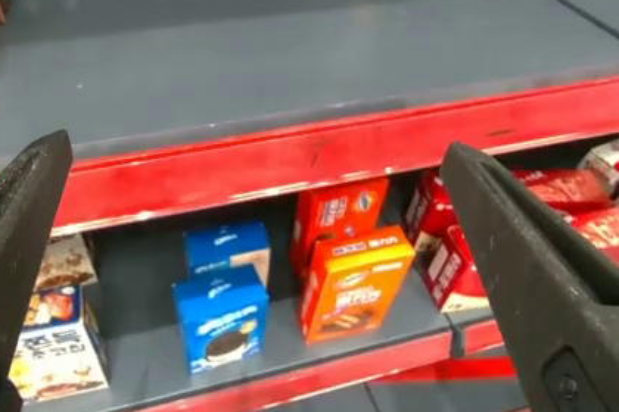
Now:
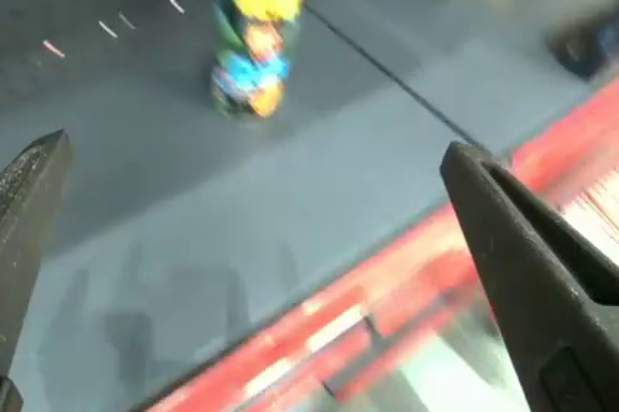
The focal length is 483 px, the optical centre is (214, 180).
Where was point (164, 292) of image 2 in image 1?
[224, 72]
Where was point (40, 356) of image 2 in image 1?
[91, 88]
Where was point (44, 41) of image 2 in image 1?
out of view
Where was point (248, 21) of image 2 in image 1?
out of view
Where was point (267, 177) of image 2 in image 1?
[361, 21]
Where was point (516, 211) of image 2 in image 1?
on the gripper
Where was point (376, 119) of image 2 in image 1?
[500, 5]
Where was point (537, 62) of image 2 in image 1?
out of view
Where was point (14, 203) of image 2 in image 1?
on the gripper
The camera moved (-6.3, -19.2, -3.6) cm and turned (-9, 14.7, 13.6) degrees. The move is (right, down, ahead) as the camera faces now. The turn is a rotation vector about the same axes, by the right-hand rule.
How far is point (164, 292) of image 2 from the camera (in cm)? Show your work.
Same point in image 1: (224, 72)
Lens distortion: small
With the camera's turn undone = (224, 72) rotated by (9, -14.7, -13.6) degrees = (58, 0)
Shift in y = 0 − 292 = -292 px
Pixels from centre = 0 − 180 = -180 px
Depth = (focal length × move down − pixels from centre × move ahead) / shift = (483 × (-19.2) − (-180) × (-3.6)) / (-292) = (-9273.6 − 648) / (-292) = -9921.6 / (-292) = 34.0 cm
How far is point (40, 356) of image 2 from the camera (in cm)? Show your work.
Same point in image 1: (91, 88)
Lens distortion: small
With the camera's turn undone = (91, 88) rotated by (9, -14.7, -13.6) degrees = (-94, 44)
Shift in y = 44 − 356 = -312 px
Pixels from centre = 44 − 180 = -136 px
Depth = (focal length × move down − pixels from centre × move ahead) / shift = (483 × (-19.2) − (-136) × (-3.6)) / (-312) = (-9273.6 − 489.6) / (-312) = -9763.2 / (-312) = 31.3 cm
